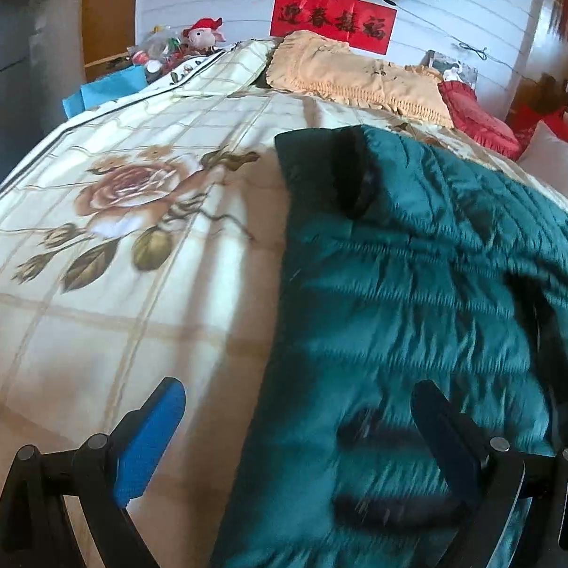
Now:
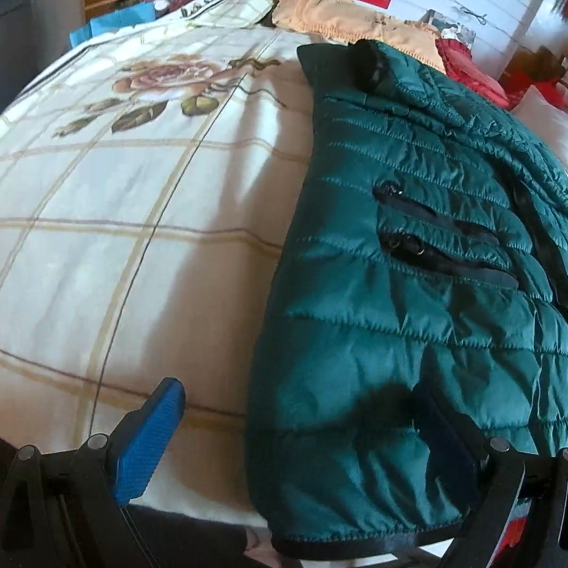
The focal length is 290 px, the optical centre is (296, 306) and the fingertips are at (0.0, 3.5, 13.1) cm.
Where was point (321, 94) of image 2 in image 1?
[295, 229]
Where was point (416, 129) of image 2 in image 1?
[418, 266]
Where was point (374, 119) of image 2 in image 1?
[359, 271]
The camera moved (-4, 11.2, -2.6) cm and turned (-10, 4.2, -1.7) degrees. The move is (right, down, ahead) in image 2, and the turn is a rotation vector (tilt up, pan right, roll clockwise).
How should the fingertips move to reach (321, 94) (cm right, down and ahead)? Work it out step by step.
In image 1: (295, 229)
Lens distortion: too large to triangulate
Estimated depth ≈ 23.0 cm
Right of the camera ≈ 2.5 cm
Down from the camera ≈ -21.0 cm
Offset = (right, down, depth) − fingertips = (2.5, -21.0, 23.0) − (0.0, 3.5, 13.1) = (2.5, -24.5, 9.9) cm
Is that point where the fingertips would close? no
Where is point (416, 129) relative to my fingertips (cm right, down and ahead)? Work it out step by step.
In image 1: (418, 266)
Lens distortion: too large to triangulate
Estimated depth ≈ 22.6 cm
Right of the camera ≈ 11.7 cm
Down from the camera ≈ -17.3 cm
Offset = (right, down, depth) − fingertips = (11.7, -17.3, 22.6) − (0.0, 3.5, 13.1) = (11.7, -20.8, 9.5) cm
Is that point where the fingertips would close? no
